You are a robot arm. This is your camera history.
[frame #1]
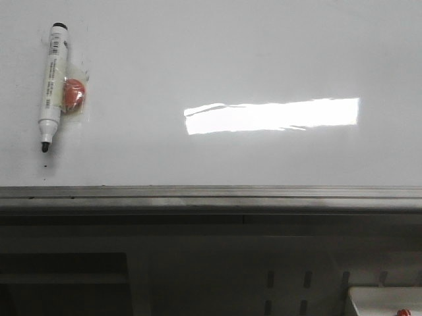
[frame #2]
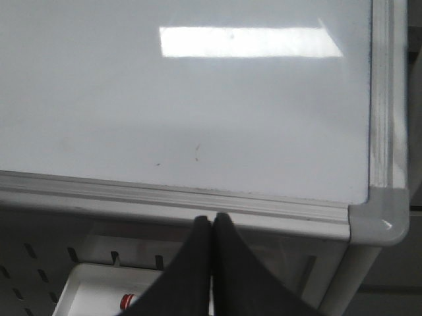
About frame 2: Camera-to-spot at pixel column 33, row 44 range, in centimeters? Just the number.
20.3
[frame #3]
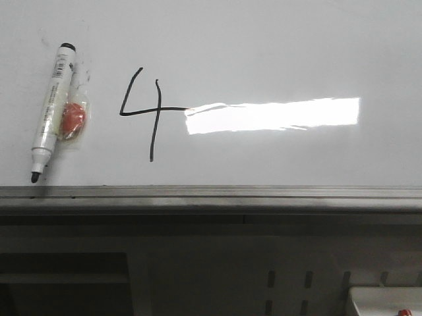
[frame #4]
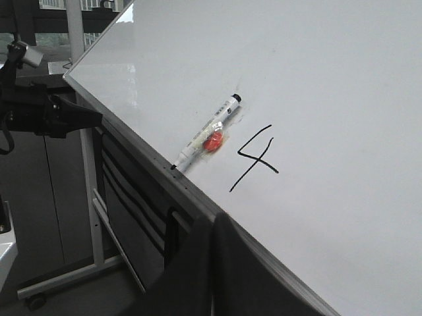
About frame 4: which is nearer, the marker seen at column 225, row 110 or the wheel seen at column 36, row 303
marker
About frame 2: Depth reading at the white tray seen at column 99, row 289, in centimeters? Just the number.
30.6
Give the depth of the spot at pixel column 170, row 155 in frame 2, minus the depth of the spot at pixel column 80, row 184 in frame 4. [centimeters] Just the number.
-96.2
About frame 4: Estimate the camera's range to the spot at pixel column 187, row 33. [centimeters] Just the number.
62.6
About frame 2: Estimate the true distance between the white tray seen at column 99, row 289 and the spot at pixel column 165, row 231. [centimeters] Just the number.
15.9
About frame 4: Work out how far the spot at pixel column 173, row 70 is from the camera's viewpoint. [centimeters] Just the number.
58.8
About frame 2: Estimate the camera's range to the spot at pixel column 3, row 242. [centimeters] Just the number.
29.4
